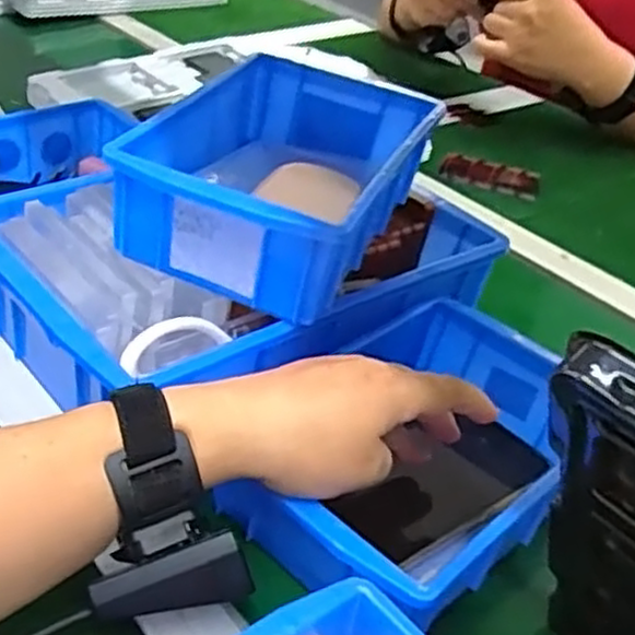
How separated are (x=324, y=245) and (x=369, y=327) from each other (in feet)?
0.30

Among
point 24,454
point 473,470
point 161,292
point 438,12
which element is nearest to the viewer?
point 24,454

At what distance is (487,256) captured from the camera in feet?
1.64

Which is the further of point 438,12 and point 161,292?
point 438,12

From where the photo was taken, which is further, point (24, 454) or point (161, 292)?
point (161, 292)

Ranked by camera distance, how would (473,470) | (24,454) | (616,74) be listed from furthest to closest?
1. (616,74)
2. (473,470)
3. (24,454)

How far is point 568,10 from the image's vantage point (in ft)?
2.66

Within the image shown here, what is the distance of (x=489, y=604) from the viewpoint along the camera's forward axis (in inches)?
18.49

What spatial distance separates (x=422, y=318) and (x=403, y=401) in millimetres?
146

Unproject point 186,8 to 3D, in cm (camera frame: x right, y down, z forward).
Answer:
(-19.5, -44.3, 114.3)

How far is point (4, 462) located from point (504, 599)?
12.34 inches

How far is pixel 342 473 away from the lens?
0.33m

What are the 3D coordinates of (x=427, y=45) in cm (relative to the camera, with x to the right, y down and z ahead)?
(13.3, -34.7, 108.0)

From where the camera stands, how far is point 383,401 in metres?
0.34

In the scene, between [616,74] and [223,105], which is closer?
[223,105]

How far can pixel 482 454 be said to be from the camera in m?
0.46

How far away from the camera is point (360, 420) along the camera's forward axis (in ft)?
1.08

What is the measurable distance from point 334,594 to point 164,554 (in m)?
0.07

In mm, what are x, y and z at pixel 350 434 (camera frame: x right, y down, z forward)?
(12, 49, 326)

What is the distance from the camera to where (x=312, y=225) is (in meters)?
0.36

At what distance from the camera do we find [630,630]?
1.053ft

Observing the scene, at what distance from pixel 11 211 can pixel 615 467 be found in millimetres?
376

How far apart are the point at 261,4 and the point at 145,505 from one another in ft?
3.54
